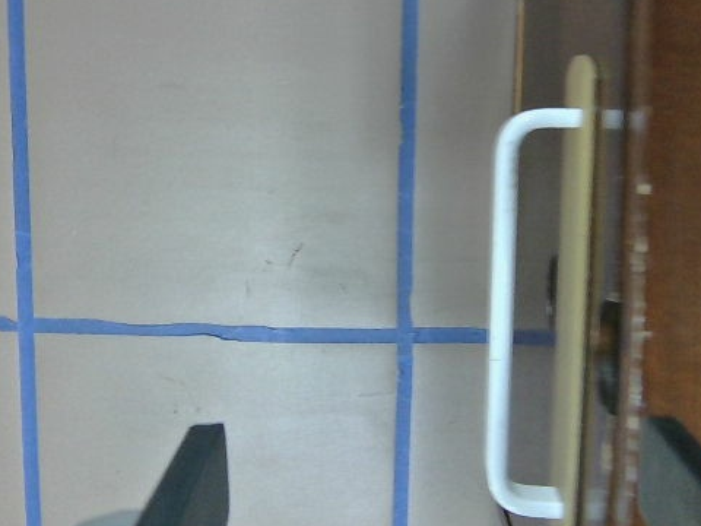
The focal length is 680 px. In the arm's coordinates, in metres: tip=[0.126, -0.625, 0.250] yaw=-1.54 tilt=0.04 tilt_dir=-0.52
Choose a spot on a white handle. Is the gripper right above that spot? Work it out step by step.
White handle: at (526, 500)
Where the gripper would land: (391, 248)
Offset right in the picture ≈ 0.050 m
Offset up in the picture ≈ -0.084 m
Picture right, in the arm's axes = (cos(yaw), sin(yaw)) = (cos(-1.54), sin(-1.54)) = (0.031, -1.000)
Picture up, in the arm's axes = (-sin(yaw), cos(yaw)) = (1.000, 0.031)
Move = offset right · picture right + offset up · picture up = 0.050 · (0.031, -1.000) + (-0.084) · (1.000, 0.031) = (-0.082, -0.053) m
Goal = tip + move = (0.126, -0.625) + (-0.082, -0.053) = (0.044, -0.678) m
Length of the move = √((-0.082)² + (-0.053)²) = 0.098 m
Lined up (within 0.02 m)? 0.098 ≥ 0.02, so no
